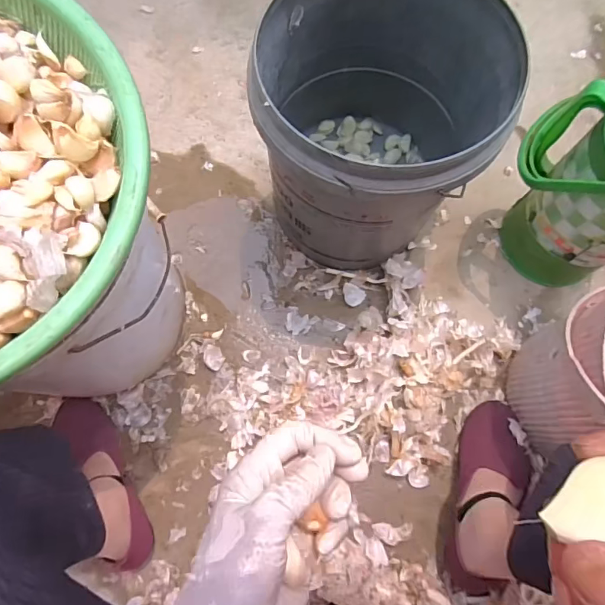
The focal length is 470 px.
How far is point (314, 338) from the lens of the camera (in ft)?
2.37

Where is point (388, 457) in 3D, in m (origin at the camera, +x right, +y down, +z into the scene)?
(0.121, 0.221, 0.678)

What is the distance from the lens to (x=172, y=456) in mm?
665

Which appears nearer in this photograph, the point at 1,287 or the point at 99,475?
the point at 1,287

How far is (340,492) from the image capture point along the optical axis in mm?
268

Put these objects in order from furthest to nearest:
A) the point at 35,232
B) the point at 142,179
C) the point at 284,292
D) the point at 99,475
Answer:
the point at 284,292 > the point at 99,475 > the point at 142,179 > the point at 35,232

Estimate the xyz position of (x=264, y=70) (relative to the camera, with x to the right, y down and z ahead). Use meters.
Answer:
(-0.044, -0.272, 0.537)

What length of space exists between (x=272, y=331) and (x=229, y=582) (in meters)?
0.52

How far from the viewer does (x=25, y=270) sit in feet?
1.05

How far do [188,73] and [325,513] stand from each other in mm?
829

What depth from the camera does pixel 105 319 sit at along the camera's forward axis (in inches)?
16.02

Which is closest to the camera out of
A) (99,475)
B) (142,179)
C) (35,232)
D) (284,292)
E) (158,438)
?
(35,232)

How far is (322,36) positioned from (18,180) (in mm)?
432

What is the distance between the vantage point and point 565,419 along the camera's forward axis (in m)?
0.55

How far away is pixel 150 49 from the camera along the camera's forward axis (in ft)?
2.82

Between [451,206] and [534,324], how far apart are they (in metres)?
0.23

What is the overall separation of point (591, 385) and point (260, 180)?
1.829 ft

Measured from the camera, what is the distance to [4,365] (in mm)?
299

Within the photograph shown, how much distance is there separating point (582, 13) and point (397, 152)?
562 mm

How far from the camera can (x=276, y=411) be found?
0.68 meters

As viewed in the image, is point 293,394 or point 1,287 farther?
point 293,394

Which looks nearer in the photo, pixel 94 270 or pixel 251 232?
pixel 94 270

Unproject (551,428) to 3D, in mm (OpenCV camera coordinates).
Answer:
(304, 154, 588)
